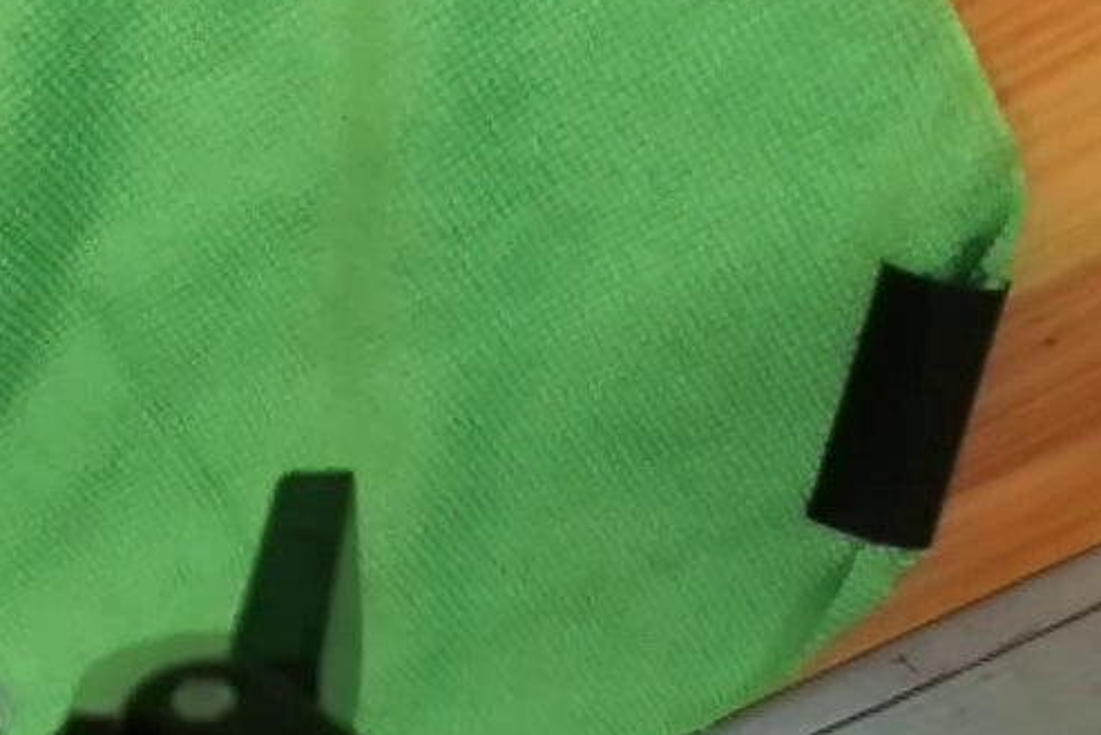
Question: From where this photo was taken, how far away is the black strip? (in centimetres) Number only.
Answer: 27.6

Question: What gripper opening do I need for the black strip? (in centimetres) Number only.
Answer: 2.1

